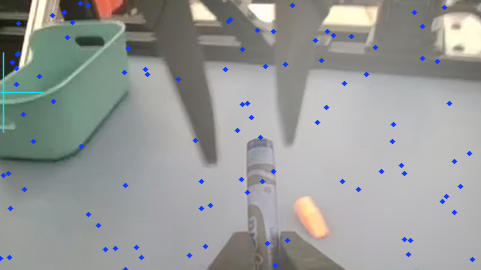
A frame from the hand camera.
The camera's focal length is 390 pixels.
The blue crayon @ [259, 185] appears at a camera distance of 0.112 m.
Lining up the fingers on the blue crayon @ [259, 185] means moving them 0.001 m left and 0.018 m up.
